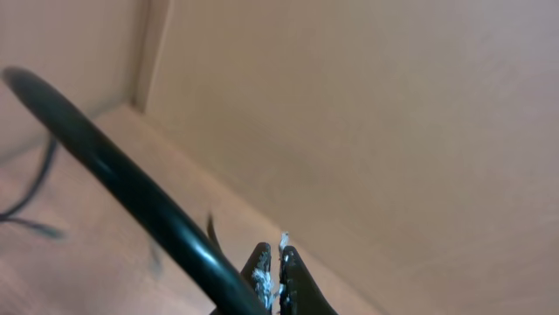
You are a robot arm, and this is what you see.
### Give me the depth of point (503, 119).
Roughly 371 mm.

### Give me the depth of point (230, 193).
Roughly 690 mm.

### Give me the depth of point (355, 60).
Roughly 413 mm.

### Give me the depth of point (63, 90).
Roughly 525 mm.

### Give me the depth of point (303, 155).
Roughly 556 mm.

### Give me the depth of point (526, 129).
Roughly 366 mm.

